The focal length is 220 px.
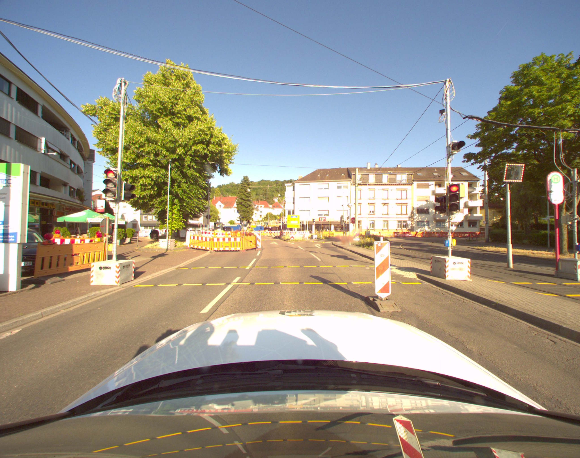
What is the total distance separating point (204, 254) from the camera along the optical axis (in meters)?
13.7

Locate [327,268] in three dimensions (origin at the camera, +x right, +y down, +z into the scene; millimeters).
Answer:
(1303, 1561, 8437)

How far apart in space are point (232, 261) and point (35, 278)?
6.26m

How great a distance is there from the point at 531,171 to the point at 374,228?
34469mm

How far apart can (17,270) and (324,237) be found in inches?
1218

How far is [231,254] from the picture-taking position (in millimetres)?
13366

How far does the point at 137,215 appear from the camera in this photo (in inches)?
2418

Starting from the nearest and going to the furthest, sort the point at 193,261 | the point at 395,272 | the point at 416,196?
the point at 395,272, the point at 193,261, the point at 416,196

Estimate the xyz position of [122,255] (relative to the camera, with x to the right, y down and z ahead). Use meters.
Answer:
(-9.68, 1.54, 12.24)

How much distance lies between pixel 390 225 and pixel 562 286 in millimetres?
42977

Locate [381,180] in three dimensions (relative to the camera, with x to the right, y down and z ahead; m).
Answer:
(19.04, -10.10, 47.32)

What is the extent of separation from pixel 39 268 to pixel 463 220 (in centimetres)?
5909

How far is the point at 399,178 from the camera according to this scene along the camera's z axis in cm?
4721

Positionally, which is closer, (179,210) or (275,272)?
(275,272)

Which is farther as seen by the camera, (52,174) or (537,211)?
(537,211)

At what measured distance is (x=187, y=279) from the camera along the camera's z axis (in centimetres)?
674

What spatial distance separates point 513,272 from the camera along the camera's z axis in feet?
27.0

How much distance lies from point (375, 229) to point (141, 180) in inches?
1708

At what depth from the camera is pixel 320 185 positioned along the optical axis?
4914 cm

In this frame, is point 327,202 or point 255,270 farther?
point 327,202

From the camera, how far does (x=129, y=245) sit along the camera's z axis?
18.8 m

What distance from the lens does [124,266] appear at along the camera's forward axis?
6380mm

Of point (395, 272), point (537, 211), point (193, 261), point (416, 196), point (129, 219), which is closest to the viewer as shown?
point (395, 272)
